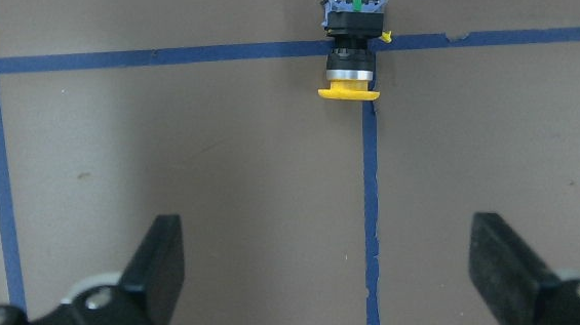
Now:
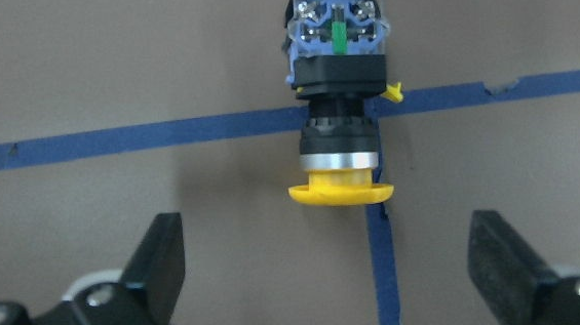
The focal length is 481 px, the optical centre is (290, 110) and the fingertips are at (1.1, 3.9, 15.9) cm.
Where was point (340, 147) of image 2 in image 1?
[351, 66]
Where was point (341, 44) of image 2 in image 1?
[357, 5]
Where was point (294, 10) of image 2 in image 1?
out of view
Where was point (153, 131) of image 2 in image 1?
[236, 49]
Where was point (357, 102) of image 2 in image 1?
[364, 40]
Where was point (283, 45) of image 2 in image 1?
[321, 1]
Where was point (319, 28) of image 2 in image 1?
out of view
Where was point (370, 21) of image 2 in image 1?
out of view
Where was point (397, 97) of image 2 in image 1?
[388, 40]
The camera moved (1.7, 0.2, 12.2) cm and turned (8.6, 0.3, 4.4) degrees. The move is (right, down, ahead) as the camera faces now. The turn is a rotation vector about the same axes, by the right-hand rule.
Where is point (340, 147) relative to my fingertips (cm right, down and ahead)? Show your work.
Match in image 1: (351, 66)
Lens distortion: small, but the point shifts too little to triangulate reliably
Estimated depth ~ 16.8 cm
Right of the camera = (x - centre x) * depth / focal length = (340 - 290) * 16.8 / 481 = 1.7 cm
Down from the camera = (y - centre y) * depth / focal length = (147 - 110) * 16.8 / 481 = 1.3 cm
From the fingertips = (right, down, depth) - fingertips = (1.7, 1.3, 16.8) - (1.1, 3.9, 15.9) = (0.6, -2.6, 0.9) cm
Would the fingertips close on that exact spot? no
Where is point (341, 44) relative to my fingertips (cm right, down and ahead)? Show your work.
Match in image 1: (357, 5)
Lens distortion: small
Without the rotation = (357, 5) rotated by (-8.6, -0.3, -4.4) degrees = (348, 74)
Disparity in y = 74 - 44 = 30 px
Pixels from centre = 74 - 110 = -36 px
Depth = (focal length * move down - pixels from centre * move ahead) / disparity = (481 * 0.2 - (-36) * 12.2) / 30 = (96.2 - (-439.2)) / 30 = 535.4 / 30 = 17.8 cm
Right of the camera = (x - centre x) * depth / focal length = (341 - 290) * 17.8 / 481 = 1.9 cm
Down from the camera = (y - centre y) * depth / focal length = (44 - 110) * 17.8 / 481 = -2.4 cm
From the fingertips = (right, down, depth) - fingertips = (1.9, -2.4, 17.8) - (1.1, 3.9, 15.9) = (0.8, -6.3, 1.9) cm
Would the fingertips close on that exact spot? no
